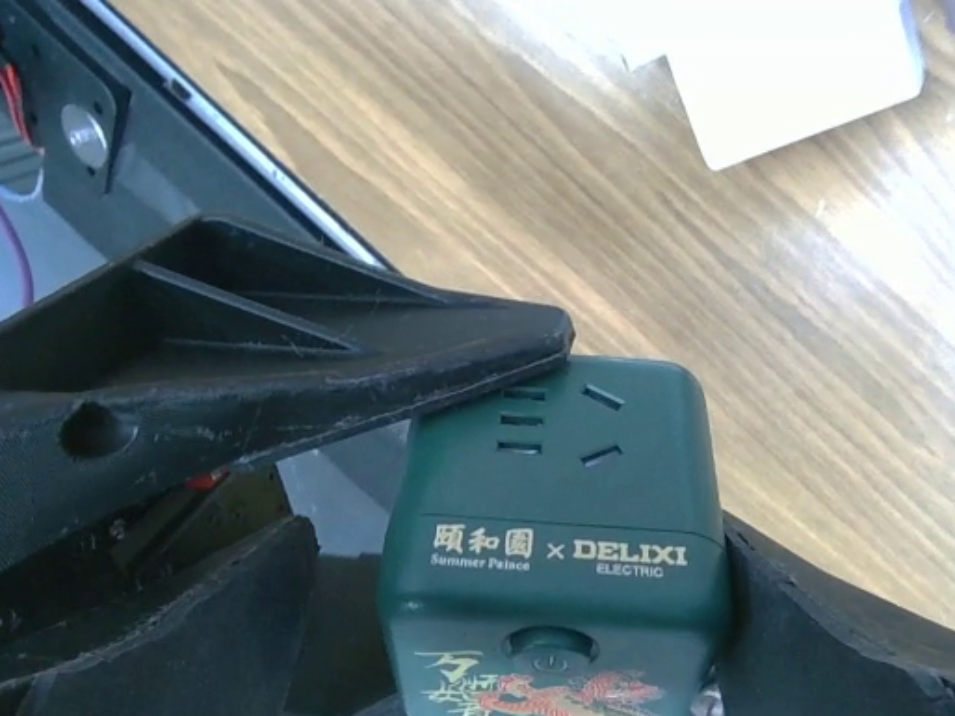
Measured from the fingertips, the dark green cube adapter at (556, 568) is 0.040 meters away.
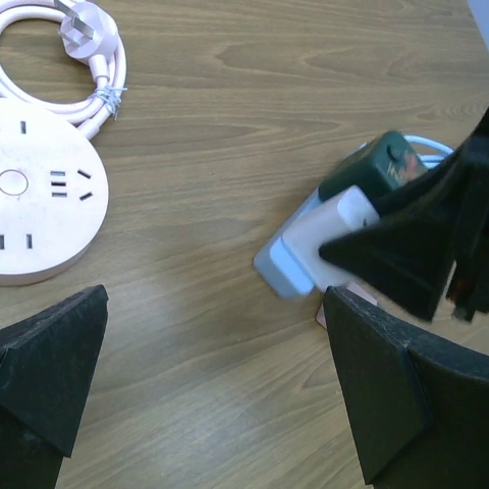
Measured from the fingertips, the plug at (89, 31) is 0.208 meters away.
